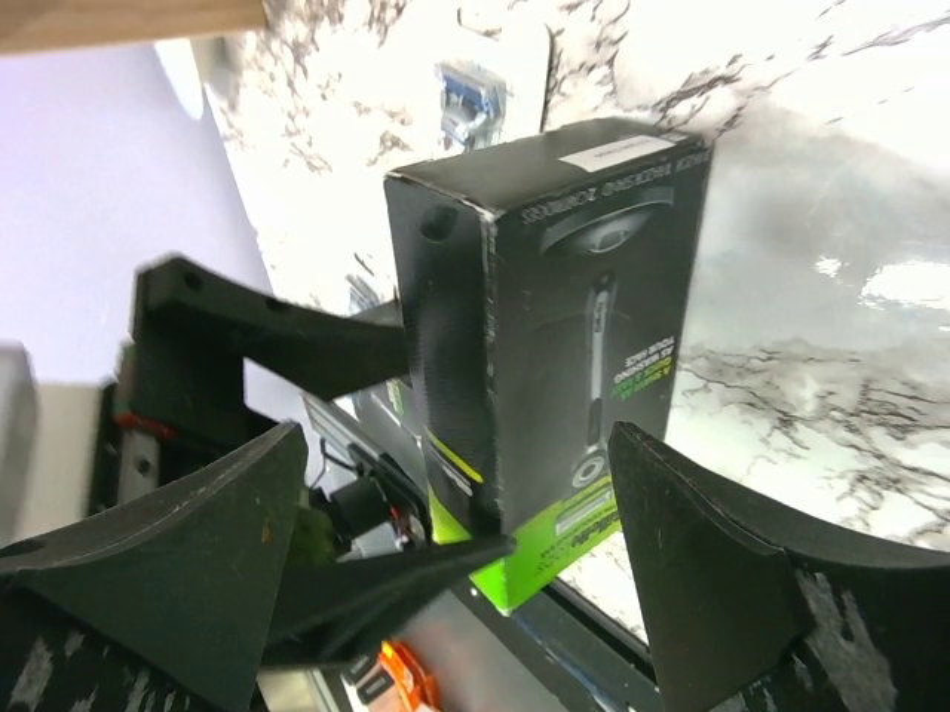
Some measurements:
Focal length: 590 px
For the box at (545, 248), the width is 0.107 m.
